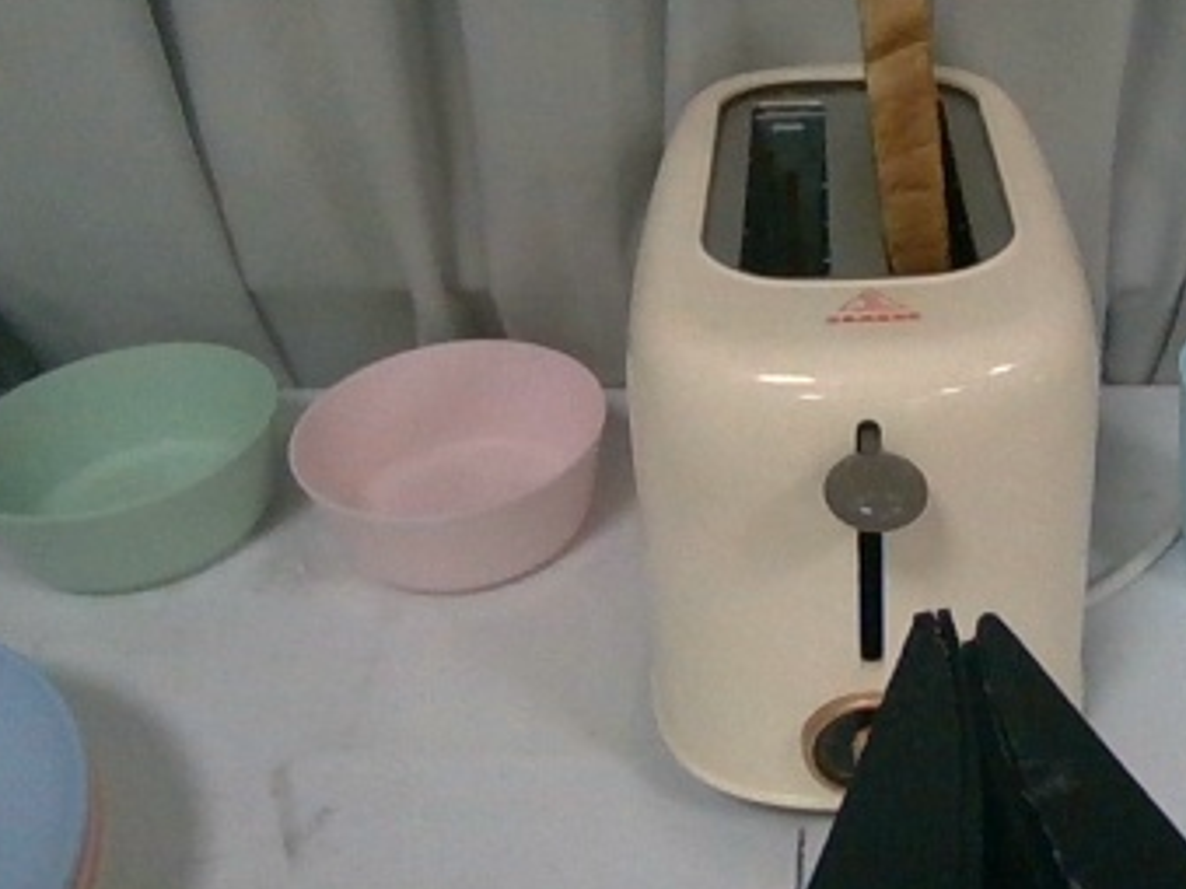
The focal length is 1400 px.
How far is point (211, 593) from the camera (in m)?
0.518
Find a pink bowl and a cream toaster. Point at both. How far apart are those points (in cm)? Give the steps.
Pink bowl: pixel (449, 453), depth ≈ 57.9 cm
Cream toaster: pixel (862, 442), depth ≈ 34.1 cm
Offset in the image plane ≈ 16.1 cm
Depth offset = 57.9 - 34.1 = 23.8 cm
Total distance = √(offset in the image plane² + depth offset²) = √(16.1² + 23.8²) = 28.7 cm
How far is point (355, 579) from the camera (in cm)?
52.0
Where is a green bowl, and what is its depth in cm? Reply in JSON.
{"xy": [124, 470], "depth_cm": 57.3}
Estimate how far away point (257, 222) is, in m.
0.574
